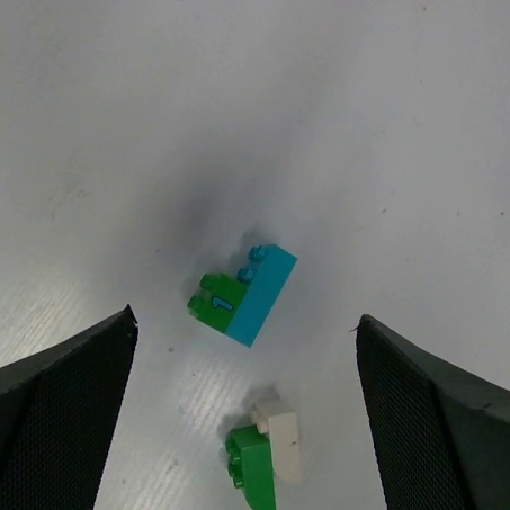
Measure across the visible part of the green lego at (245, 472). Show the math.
Actual size ≈ 2.9 cm
Endpoints: (229, 474), (273, 469)
Size in the image = √((273 - 229)² + (474 - 469)²) = 44 px
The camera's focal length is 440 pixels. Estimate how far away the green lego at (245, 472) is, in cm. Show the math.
Depth = focal length · actual size / size in the image = 440 · 2.9 / 44 = 29.0 cm
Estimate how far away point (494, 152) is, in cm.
36.2
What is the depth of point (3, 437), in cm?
7.6
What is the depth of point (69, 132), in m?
0.267
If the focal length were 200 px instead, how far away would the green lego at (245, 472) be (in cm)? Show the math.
Depth = focal length · actual size / size in the image = 200 · 2.9 / 44 = 13.2 cm
